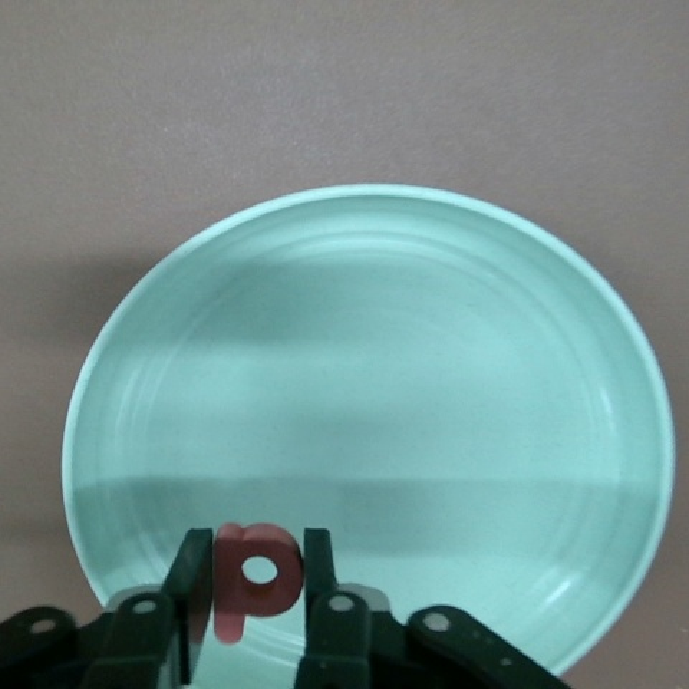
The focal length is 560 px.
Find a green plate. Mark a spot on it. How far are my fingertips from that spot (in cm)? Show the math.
Where the fingertips would meet: pixel (256, 561), depth ≈ 16.4 cm
Green plate: pixel (402, 257), depth ≈ 18.1 cm
Ahead = object depth − fingertip depth = 18.1 − 16.4 = 1.7 cm
Right of the fingertips ≈ 4.7 cm
Down from the fingertips ≈ -9.3 cm
Total distance = √(ahead² + right² + down²) = √(1.7² + 4.7² + (-9.3)²) = 10.6 cm
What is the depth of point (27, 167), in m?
0.184
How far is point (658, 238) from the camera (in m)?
0.187
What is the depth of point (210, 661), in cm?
20.7
